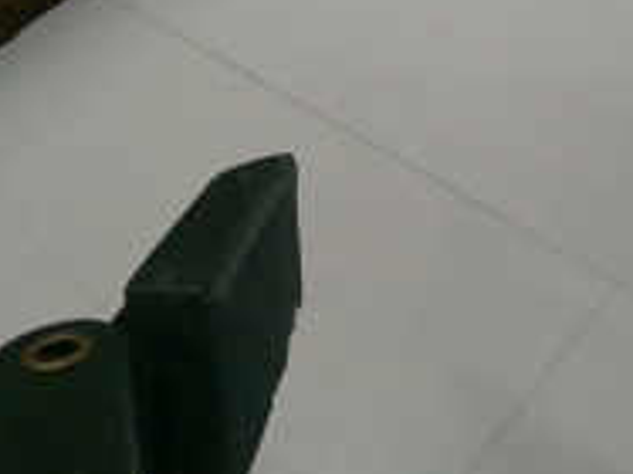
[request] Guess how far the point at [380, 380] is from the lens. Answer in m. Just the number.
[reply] 0.188
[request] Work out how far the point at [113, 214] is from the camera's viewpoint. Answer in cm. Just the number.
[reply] 25.9
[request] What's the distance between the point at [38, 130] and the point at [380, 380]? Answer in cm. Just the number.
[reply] 18.3
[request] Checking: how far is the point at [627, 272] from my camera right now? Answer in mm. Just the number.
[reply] 178
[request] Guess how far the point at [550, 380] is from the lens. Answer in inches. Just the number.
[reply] 6.7
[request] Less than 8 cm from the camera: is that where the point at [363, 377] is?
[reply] no
